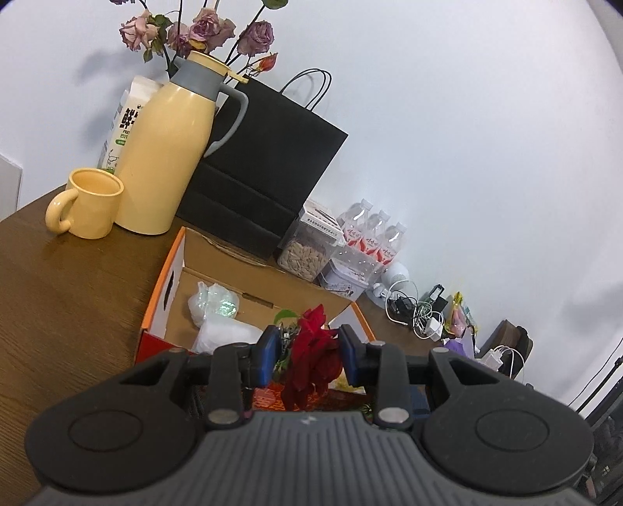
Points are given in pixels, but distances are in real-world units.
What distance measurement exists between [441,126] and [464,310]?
25.10 inches

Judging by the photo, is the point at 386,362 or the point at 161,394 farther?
the point at 386,362

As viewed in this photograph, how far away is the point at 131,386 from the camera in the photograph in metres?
0.063

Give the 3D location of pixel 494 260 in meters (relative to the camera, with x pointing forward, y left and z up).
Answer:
(0.903, -0.667, -0.004)

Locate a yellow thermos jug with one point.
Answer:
[171, 152]

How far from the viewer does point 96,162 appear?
22.58 inches

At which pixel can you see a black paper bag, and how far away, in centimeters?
(261, 171), 56.7 centimeters

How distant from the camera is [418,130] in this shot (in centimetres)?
67.3

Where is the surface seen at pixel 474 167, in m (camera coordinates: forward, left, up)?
(0.740, -0.492, 0.276)

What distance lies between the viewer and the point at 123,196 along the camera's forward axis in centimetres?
38.9

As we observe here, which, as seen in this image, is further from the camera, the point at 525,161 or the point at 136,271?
the point at 525,161

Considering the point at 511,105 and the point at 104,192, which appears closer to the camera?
the point at 104,192

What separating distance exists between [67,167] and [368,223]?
85.1 centimetres

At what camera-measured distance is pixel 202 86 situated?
369 millimetres

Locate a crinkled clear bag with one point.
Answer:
(214,304)

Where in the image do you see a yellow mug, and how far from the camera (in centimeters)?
(92, 208), 31.9 centimeters

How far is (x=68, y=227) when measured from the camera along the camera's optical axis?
1.016 feet

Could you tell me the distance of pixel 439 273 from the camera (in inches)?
34.96

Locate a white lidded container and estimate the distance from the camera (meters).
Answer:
[230, 335], 0.259 meters

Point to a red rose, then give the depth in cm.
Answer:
(314, 350), 13.2 cm

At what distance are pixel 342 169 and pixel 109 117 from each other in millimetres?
615

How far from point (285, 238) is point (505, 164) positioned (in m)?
0.738

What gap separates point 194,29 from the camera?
0.335 m
